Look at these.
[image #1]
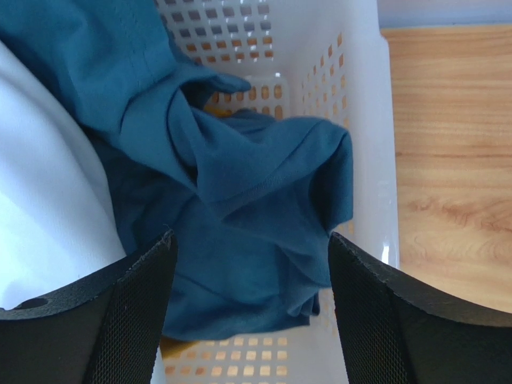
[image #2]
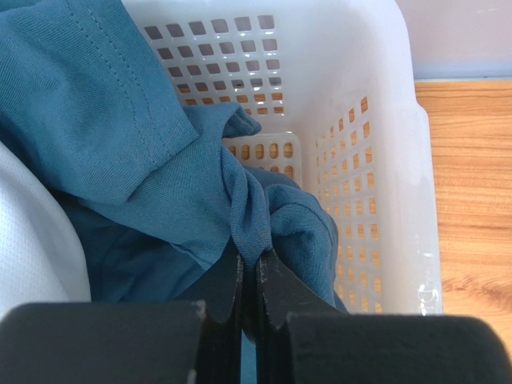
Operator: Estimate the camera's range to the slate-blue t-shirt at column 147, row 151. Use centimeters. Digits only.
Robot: 13
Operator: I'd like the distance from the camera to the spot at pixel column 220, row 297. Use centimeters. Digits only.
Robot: 8
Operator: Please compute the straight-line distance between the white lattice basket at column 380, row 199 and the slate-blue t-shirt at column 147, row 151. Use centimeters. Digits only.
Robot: 9
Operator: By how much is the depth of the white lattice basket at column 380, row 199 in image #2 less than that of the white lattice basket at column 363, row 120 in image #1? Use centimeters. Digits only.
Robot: 3
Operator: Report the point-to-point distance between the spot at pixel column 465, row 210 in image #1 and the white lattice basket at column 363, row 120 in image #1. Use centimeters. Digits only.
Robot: 14
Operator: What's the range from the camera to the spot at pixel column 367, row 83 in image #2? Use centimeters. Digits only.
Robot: 14
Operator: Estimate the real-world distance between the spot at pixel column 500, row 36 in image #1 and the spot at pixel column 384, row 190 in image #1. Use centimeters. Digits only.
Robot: 18
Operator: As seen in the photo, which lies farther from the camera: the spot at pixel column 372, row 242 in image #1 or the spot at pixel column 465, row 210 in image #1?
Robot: spot at pixel column 465, row 210 in image #1
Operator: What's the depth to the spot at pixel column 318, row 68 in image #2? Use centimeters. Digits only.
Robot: 17
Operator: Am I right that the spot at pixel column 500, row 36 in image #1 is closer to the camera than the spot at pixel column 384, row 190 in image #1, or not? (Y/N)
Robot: N
